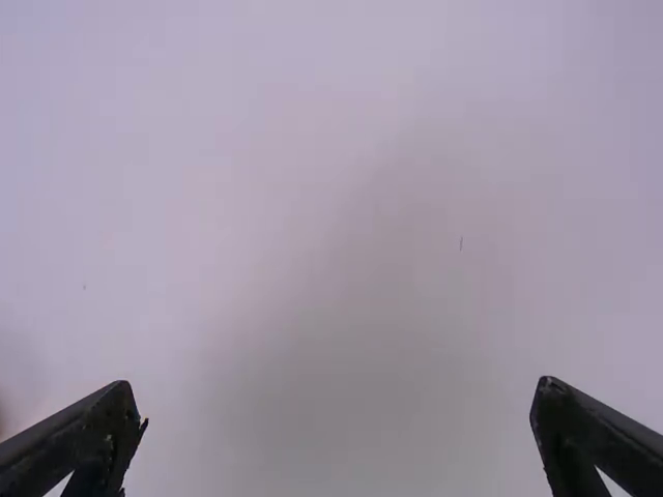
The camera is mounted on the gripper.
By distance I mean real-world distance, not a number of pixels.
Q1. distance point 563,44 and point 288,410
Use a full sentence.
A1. In the real scene, point 563,44 and point 288,410 are separated by 20.9 cm, point to point.

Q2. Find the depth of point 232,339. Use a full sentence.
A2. Point 232,339 has a depth from the camera of 16.9 cm.

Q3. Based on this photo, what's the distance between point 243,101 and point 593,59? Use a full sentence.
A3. A string stretched from point 243,101 to point 593,59 would measure 16.5 cm.

